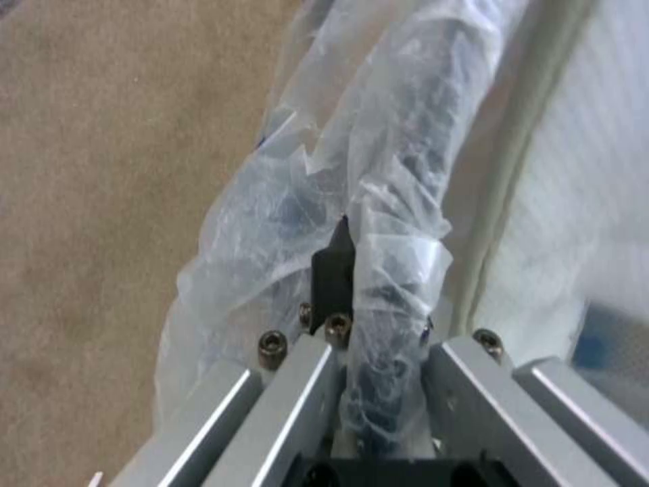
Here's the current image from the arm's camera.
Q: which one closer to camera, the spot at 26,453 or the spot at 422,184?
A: spot at 422,184
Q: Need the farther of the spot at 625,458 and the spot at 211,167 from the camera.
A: spot at 211,167
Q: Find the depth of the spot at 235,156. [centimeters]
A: 52.2
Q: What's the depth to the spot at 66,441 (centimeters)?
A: 37.4
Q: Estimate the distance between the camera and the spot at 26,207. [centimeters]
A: 43.0
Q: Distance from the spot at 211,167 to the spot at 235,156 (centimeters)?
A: 3.9
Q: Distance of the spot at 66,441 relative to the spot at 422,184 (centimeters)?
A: 46.3
